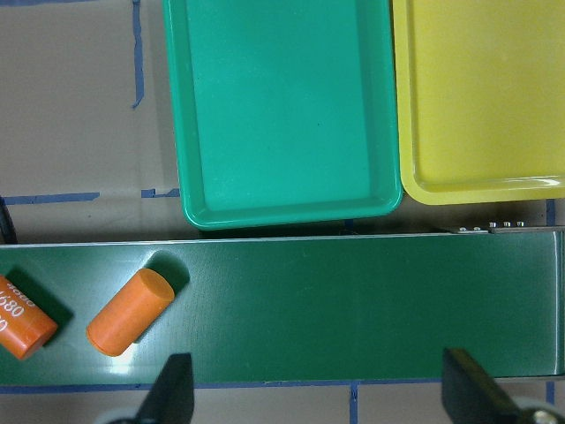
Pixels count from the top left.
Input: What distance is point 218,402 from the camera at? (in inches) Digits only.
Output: 19.9
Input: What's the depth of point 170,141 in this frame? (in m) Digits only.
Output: 0.492
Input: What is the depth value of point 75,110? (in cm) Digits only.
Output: 49.3
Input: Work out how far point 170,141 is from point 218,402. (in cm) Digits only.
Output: 32.4
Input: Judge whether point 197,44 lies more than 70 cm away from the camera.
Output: no
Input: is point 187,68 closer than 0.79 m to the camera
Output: yes
